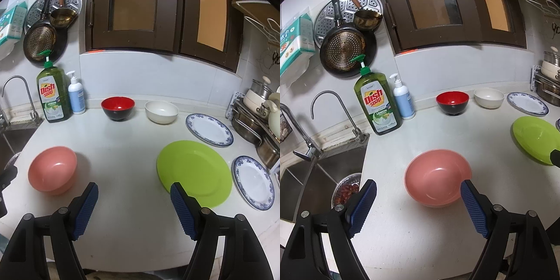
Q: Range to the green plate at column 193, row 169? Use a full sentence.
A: By my estimate, the green plate at column 193, row 169 is 32.7 cm from the camera.
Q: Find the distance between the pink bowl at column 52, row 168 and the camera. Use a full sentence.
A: In camera coordinates, the pink bowl at column 52, row 168 has a depth of 28.0 cm.
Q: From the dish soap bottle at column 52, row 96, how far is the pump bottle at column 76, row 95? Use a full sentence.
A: A string stretched from the dish soap bottle at column 52, row 96 to the pump bottle at column 76, row 95 would measure 9.3 cm.
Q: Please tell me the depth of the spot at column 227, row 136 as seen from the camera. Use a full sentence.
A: By my estimate, the spot at column 227, row 136 is 46.7 cm from the camera.
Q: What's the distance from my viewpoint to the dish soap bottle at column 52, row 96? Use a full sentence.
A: The distance from the camera to the dish soap bottle at column 52, row 96 comes out to 38.6 cm.
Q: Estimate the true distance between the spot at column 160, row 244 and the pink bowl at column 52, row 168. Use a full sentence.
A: The 3D distance between the spot at column 160, row 244 and the pink bowl at column 52, row 168 comes to 30.5 cm.
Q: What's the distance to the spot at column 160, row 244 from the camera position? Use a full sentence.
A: The distance between the lens and the spot at column 160, row 244 is 18.8 cm.
